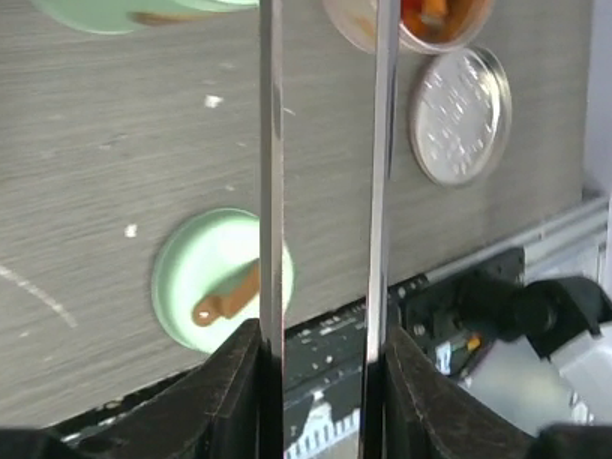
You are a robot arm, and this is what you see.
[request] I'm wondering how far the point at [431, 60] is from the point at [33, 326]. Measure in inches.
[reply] 15.7
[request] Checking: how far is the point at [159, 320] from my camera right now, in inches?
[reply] 16.7
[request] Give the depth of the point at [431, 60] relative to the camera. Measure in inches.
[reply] 21.5
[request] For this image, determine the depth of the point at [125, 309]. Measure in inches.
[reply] 16.0
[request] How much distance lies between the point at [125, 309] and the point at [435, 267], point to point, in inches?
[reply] 12.8
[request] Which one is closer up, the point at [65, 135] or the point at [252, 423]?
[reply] point at [252, 423]
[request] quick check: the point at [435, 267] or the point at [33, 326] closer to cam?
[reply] point at [33, 326]
